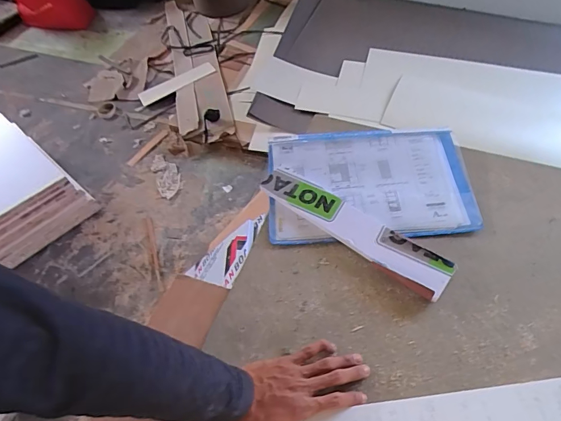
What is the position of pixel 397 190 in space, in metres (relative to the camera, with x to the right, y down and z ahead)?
(0.206, -0.035, 0.666)

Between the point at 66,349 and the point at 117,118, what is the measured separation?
1.944 metres

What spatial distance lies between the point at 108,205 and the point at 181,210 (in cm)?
29.0

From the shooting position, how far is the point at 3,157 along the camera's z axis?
161.2 cm

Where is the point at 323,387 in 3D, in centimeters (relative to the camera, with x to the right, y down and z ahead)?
(5.5, 21.9, 47.9)

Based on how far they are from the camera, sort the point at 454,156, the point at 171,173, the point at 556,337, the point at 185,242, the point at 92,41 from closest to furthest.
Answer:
the point at 556,337 → the point at 454,156 → the point at 185,242 → the point at 171,173 → the point at 92,41

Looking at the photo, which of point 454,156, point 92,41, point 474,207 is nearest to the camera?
point 474,207

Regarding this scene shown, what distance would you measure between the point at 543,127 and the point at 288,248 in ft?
5.596

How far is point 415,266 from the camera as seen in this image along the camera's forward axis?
1.862 feet

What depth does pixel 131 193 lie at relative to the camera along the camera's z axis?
174.9 centimetres

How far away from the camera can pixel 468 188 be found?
65.3 centimetres

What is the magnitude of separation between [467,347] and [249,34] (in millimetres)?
2107

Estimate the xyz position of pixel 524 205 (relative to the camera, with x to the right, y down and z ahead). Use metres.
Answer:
(0.423, -0.009, 0.628)

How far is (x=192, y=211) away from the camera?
1.681 m

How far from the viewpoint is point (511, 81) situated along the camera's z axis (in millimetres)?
1770

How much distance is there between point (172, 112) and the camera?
201.6 centimetres

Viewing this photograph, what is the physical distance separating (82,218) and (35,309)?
150.4 centimetres

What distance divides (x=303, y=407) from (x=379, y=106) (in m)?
1.654

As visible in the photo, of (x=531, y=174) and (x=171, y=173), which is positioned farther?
(x=171, y=173)

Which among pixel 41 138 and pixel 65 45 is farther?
pixel 65 45

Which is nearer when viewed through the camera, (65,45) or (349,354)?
(349,354)

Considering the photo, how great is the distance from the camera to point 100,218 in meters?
1.679

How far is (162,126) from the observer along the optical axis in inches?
77.60
